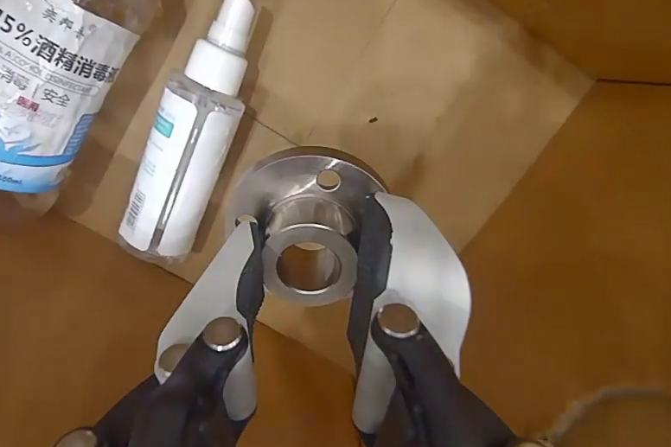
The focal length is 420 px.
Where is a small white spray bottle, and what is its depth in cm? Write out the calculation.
Location: (192, 135)
Endpoints: (157, 110), (232, 139)
Size in pixels = √((232 − 157)² + (139 − 110)²) = 80 px
Real size ≈ 3.7 cm
Depth = focal length × real size / size in pixels = 420 × 3.7 / 80 = 19.4 cm
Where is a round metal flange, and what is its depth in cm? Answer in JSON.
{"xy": [297, 184], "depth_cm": 13.0}
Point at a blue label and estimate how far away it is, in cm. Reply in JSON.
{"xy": [27, 75], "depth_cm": 16.2}
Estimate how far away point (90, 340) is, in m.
0.189
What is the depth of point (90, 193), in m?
0.244
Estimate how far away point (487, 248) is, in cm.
22.5
